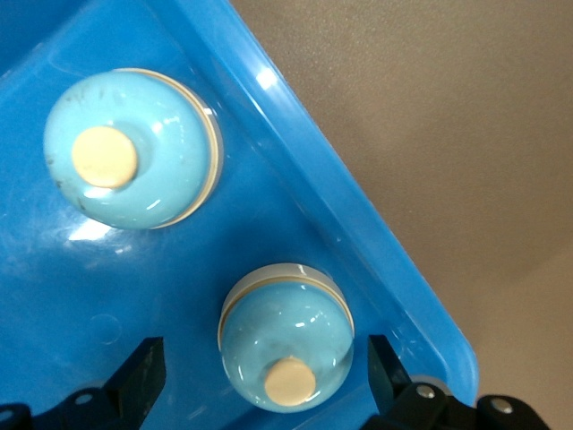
Input: By how much should the gripper move forward to bring its tips level with the tray at pixel column 88, row 287?
Output: 6 millimetres.
Input: Find the left/right offset of the tray at pixel column 88, row 287 relative to the tips of the gripper.
Output: Left by 86 millimetres.
